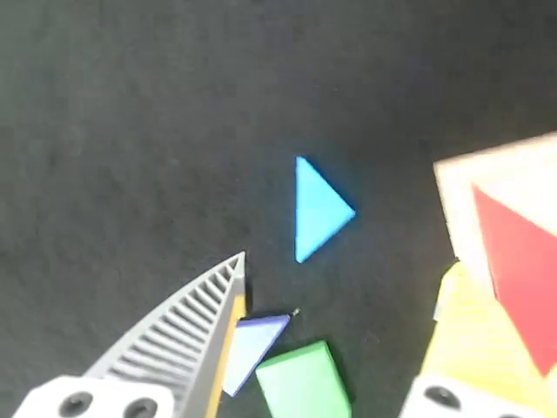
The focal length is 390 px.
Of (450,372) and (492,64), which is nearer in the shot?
(450,372)

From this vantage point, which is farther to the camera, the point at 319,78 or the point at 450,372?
the point at 319,78

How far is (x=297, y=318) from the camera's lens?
0.187 meters

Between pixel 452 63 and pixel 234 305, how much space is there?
136mm

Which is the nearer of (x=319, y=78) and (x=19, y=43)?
(x=319, y=78)

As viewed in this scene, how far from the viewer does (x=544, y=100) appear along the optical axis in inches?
6.43

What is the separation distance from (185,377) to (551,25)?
0.188m

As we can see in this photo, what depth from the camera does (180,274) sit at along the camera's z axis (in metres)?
0.194

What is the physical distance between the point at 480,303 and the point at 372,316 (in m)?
0.081

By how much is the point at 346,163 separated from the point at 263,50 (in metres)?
0.063

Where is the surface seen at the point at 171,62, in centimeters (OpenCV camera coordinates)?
(-4.6, -6.6, 18.6)

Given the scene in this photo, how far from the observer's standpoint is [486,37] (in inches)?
6.49

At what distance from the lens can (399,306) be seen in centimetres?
17.9

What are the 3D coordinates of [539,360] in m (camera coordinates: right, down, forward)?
(0.114, 0.066, 0.166)

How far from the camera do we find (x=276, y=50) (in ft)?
0.584

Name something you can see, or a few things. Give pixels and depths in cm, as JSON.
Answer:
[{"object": "blue triangle", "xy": [319, 212], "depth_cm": 17.8}]

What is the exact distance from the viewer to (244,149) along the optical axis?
0.603 feet

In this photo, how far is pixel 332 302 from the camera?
18.4cm
